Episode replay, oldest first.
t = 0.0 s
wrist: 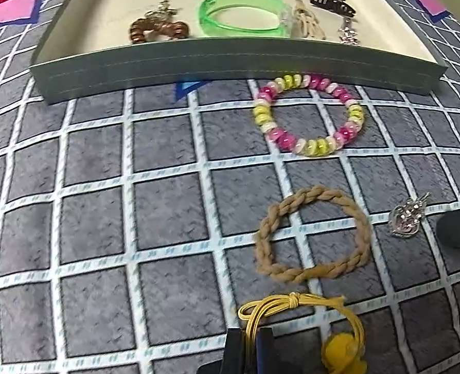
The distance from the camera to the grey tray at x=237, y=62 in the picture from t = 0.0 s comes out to 18.9 cm.
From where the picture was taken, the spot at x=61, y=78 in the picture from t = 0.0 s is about 17.2 cm away.
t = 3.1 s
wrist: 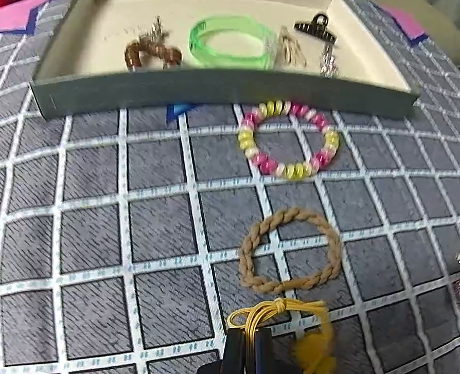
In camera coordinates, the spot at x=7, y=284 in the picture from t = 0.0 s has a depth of 12.5 cm.
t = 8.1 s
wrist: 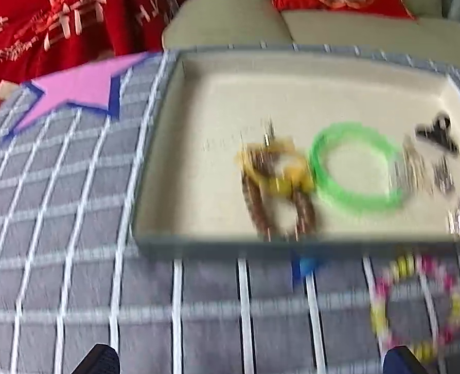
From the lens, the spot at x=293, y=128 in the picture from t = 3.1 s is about 22.1 cm away.
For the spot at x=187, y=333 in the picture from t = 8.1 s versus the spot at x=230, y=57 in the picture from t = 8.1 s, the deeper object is the spot at x=230, y=57 in the picture from t = 8.1 s.
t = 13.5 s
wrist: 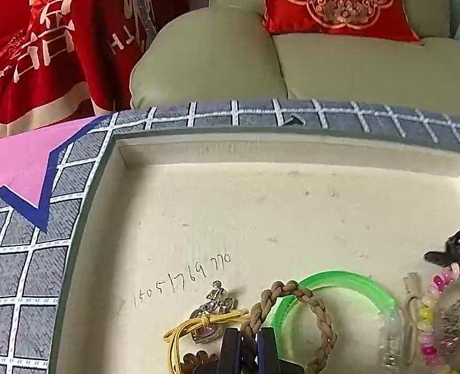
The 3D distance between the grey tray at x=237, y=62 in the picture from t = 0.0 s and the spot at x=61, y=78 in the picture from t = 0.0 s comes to 10.9 cm.
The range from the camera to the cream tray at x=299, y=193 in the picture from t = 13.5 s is 21.9 cm.
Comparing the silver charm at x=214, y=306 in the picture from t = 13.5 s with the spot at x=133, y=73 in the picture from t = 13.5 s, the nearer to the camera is the silver charm at x=214, y=306 in the picture from t = 13.5 s.
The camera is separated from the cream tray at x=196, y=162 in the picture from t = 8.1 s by 23.7 cm.
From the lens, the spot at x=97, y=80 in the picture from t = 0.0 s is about 18.2 cm away.
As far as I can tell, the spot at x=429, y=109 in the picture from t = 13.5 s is 47.7 cm from the camera.
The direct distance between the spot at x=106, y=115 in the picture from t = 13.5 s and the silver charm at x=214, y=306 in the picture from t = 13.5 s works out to 23.0 cm.
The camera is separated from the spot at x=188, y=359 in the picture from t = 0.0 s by 11.5 cm.
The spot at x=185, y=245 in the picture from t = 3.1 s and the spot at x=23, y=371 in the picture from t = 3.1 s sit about 10.8 cm from each other.
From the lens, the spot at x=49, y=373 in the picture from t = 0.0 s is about 10.6 cm away.
